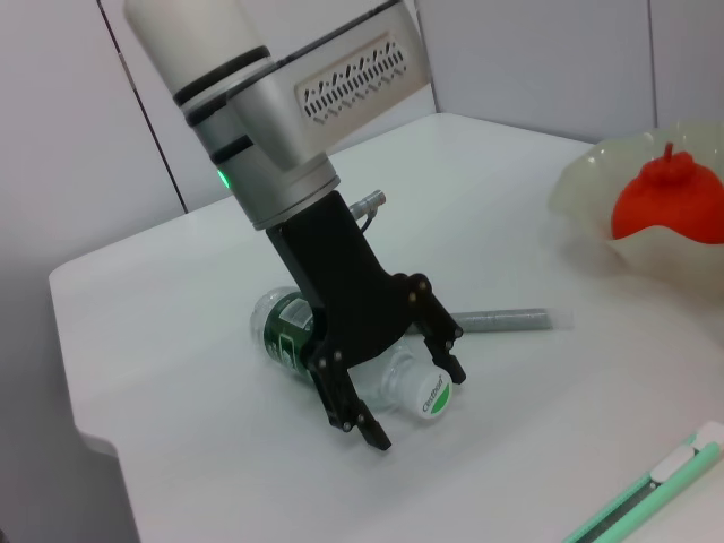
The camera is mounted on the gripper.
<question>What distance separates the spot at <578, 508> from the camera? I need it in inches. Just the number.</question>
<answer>14</answer>
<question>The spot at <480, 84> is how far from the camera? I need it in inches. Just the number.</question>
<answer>36</answer>
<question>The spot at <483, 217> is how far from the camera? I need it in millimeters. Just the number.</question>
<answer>680</answer>
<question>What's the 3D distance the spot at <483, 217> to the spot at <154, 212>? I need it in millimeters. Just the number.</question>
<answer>472</answer>
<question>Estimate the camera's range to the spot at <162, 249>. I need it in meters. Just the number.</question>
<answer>0.83</answer>
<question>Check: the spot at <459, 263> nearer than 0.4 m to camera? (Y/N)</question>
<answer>N</answer>
